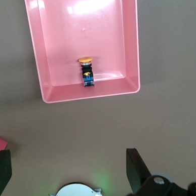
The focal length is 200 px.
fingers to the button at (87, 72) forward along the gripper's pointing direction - 37.4cm
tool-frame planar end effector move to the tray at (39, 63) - left by 8.8cm / up by 6.2cm
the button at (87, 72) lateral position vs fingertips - right by 3.0cm
